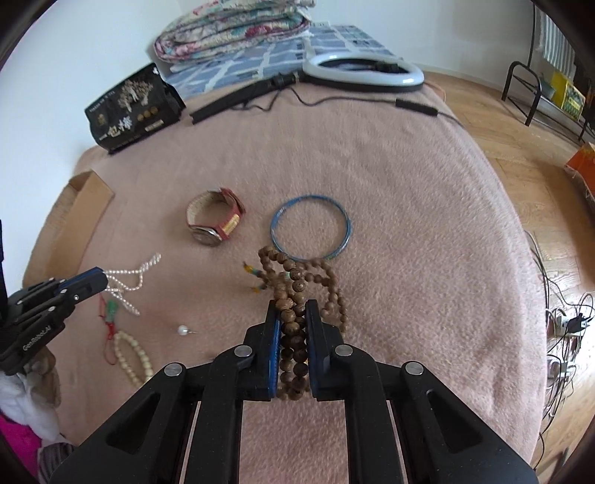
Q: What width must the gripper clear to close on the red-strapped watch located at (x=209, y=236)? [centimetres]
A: Around 5 cm
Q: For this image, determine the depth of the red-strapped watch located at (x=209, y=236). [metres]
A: Around 0.20 m
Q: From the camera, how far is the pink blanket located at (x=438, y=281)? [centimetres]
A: Around 16 cm
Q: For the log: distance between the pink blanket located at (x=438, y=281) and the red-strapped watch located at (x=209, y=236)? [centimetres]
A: Around 20 cm
